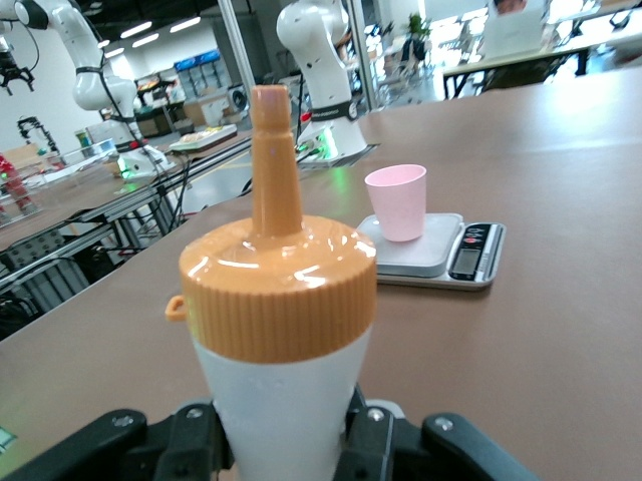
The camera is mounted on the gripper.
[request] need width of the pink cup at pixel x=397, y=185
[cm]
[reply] 6.7
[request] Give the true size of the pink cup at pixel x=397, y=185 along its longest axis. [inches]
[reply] 4.0
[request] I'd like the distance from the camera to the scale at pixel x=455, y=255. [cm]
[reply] 47.7
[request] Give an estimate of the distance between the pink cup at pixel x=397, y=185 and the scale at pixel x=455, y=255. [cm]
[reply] 11.3
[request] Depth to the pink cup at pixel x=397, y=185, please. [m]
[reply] 0.457
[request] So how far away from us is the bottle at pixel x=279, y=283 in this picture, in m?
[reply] 0.081
